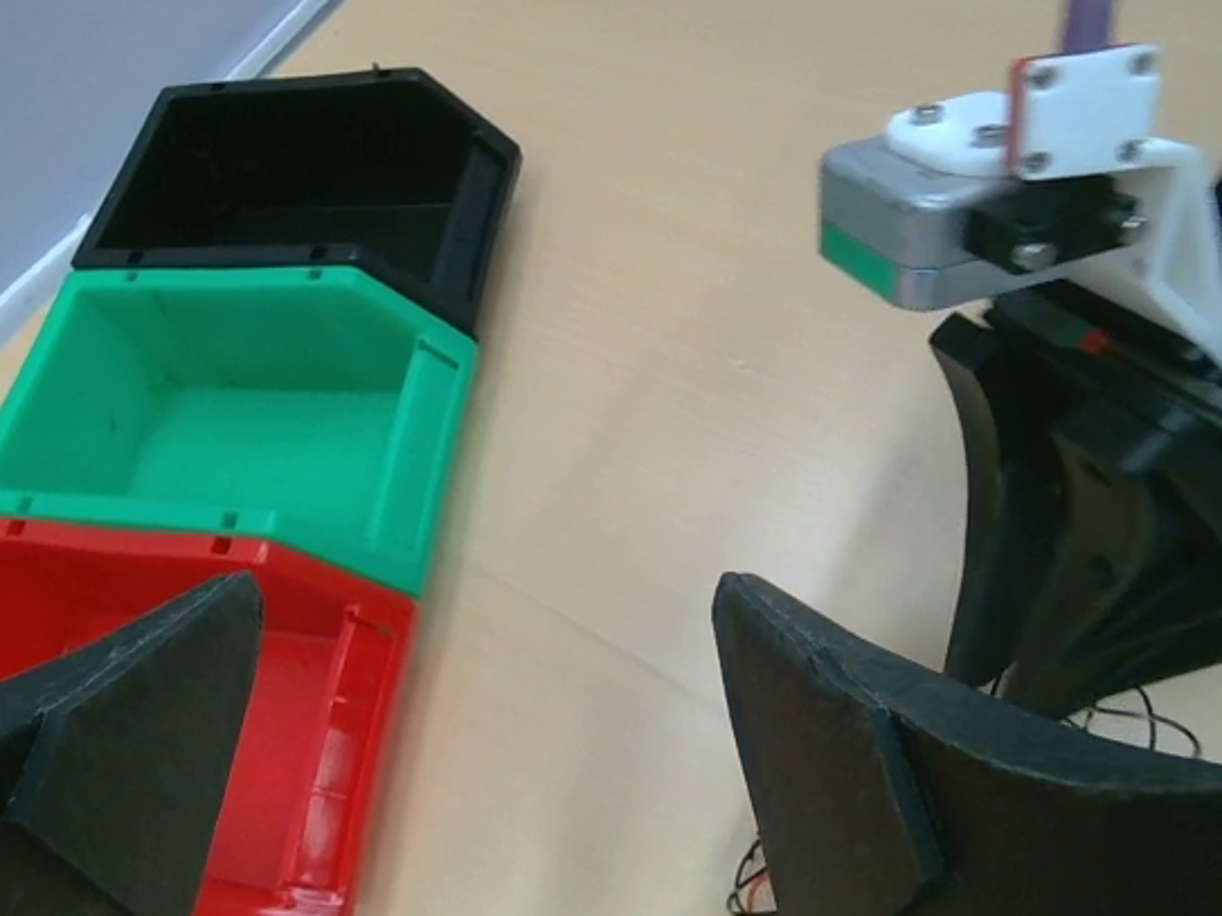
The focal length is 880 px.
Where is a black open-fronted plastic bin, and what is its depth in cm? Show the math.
Position in the image: (365, 169)
Endpoints: (134, 150), (505, 211)
Size in pixels = sqrt((505 - 134)^2 + (211 - 150)^2) = 376 px
Physical size: about 18.2 cm
Distance from the camera = focal length * physical size / size in pixels = 880 * 18.2 / 376 = 42.6 cm
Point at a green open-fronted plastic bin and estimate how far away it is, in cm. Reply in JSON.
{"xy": [280, 406], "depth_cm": 42.8}
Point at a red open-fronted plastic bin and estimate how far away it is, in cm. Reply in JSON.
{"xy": [10, 593], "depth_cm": 35.3}
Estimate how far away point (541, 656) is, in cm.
34.6
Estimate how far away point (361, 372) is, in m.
0.406
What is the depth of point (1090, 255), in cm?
16.2
